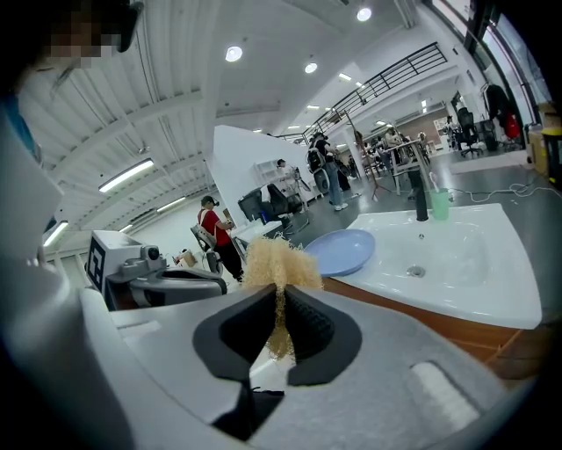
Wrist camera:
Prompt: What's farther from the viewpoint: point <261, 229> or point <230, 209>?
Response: point <230, 209>

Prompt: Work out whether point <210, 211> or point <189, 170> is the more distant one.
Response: point <189, 170>

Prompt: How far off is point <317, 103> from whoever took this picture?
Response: roughly 4.63 m

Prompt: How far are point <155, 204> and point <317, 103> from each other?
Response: roughly 7.61 m

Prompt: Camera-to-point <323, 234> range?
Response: roughly 1.80 m

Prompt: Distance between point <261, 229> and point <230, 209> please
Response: roughly 1.73 m

